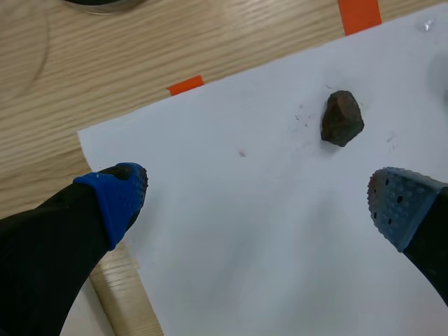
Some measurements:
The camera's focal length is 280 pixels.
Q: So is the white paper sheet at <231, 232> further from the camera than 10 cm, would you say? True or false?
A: True
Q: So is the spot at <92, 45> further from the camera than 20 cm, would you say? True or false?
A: False
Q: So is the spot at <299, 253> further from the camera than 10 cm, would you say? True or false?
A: True
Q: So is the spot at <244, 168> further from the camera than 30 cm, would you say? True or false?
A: False
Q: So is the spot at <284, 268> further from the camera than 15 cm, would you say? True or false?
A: True
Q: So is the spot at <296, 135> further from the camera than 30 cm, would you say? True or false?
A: False
